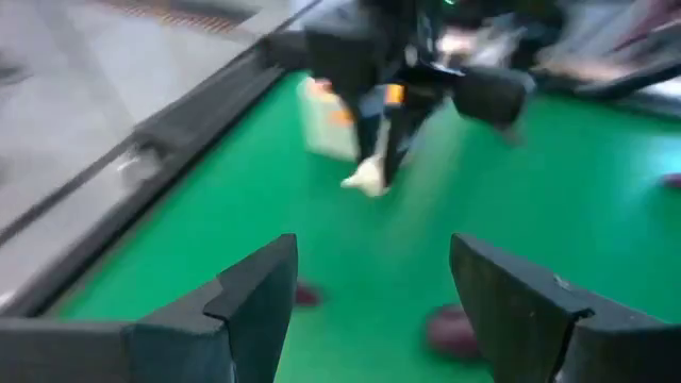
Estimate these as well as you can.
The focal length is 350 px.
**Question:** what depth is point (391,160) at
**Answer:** 278 mm, roughly.

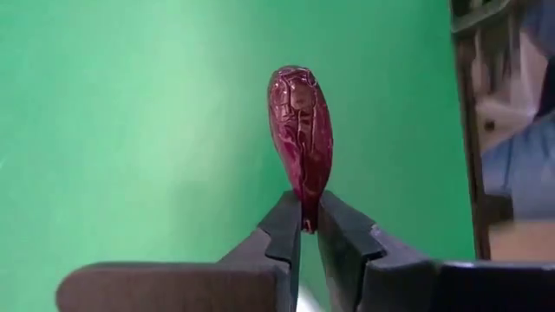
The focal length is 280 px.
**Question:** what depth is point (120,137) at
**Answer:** 177 mm, roughly.

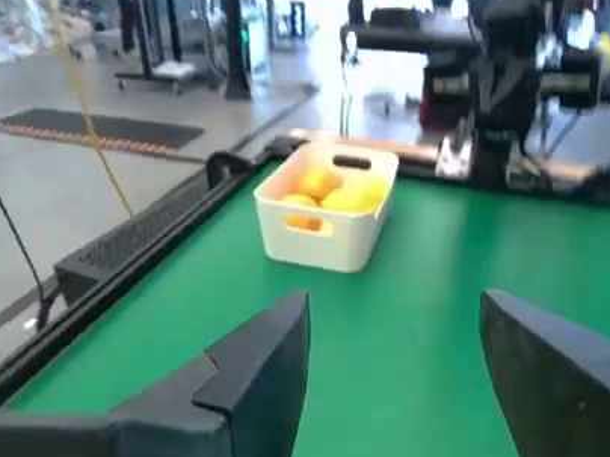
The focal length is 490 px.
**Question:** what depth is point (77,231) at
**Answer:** 2478 mm, roughly.

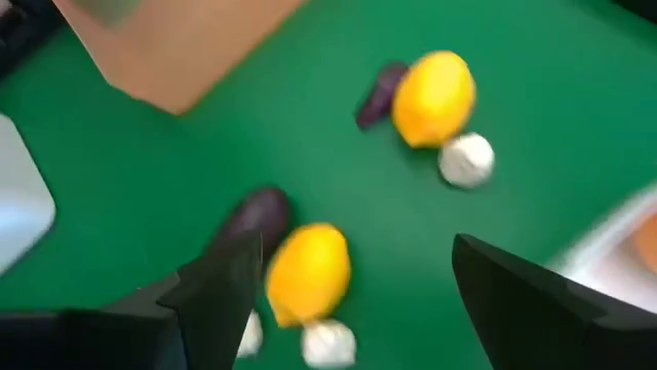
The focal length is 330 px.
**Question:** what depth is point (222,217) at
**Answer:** 277 mm, roughly.

